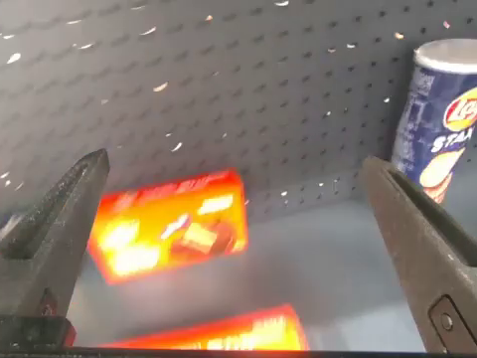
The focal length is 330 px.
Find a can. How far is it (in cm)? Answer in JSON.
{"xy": [459, 63], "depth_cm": 28.8}
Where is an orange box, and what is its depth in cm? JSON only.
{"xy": [167, 225], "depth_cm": 37.1}
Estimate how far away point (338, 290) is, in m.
0.36
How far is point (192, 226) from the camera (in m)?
0.38
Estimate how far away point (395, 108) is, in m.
0.39
